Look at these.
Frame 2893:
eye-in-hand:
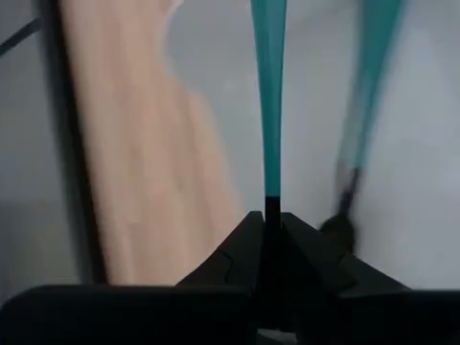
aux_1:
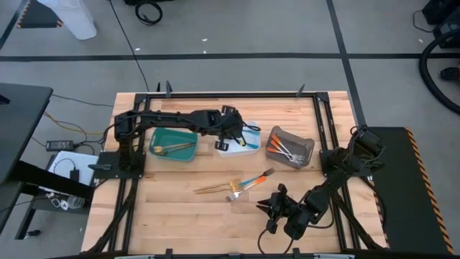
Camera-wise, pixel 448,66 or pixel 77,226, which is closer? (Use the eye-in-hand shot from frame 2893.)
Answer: pixel 448,66
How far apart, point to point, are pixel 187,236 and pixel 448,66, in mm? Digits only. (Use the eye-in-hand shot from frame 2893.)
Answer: 206
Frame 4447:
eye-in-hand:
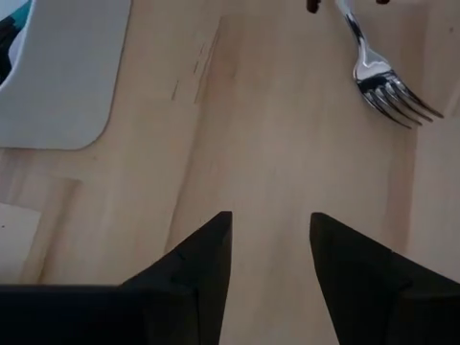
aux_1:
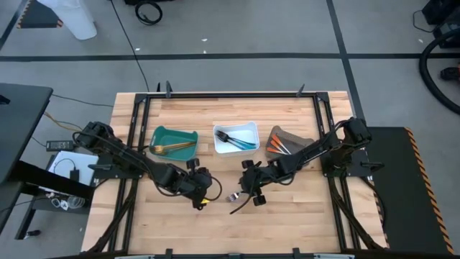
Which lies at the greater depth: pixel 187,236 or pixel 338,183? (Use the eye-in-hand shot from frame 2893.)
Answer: pixel 187,236
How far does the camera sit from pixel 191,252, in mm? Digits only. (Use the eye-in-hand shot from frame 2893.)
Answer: 249
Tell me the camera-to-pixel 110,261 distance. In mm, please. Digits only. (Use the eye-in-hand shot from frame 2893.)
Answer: 297
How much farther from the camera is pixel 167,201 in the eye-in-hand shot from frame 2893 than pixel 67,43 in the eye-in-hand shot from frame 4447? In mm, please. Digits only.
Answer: 88
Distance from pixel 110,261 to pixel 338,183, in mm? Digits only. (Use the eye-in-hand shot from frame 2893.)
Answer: 224
